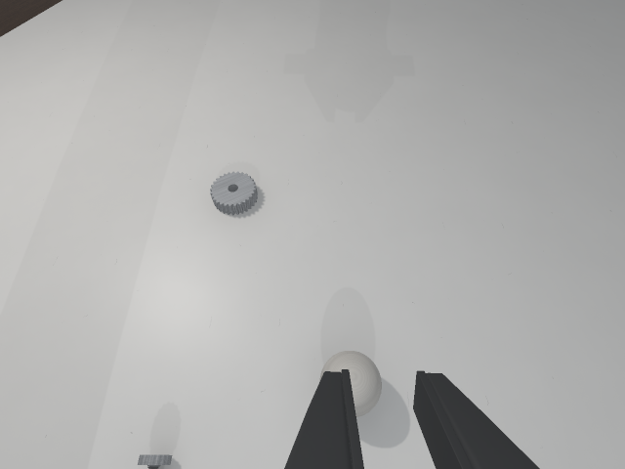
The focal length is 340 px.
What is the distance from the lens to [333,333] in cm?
26.6

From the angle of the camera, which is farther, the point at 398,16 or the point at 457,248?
the point at 398,16

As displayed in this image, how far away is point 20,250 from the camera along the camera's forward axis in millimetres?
312

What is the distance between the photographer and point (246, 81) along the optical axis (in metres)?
0.454

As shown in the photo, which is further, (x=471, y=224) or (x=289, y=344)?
(x=471, y=224)

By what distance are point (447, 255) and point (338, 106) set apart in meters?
0.231

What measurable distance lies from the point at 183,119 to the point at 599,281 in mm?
453

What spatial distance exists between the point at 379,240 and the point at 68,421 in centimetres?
27.1

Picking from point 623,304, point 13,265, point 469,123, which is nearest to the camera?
point 623,304

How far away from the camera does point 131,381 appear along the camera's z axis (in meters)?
0.249

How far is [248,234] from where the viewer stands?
0.319 metres

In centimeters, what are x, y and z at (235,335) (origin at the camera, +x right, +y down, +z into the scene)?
(-6.0, 7.9, 26.6)

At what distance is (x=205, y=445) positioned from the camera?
0.743 ft

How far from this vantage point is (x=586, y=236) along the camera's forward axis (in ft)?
1.027

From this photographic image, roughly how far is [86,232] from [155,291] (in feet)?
0.334

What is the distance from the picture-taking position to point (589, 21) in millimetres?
533

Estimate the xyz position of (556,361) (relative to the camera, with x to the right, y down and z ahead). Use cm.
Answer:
(18.0, 9.4, 25.3)
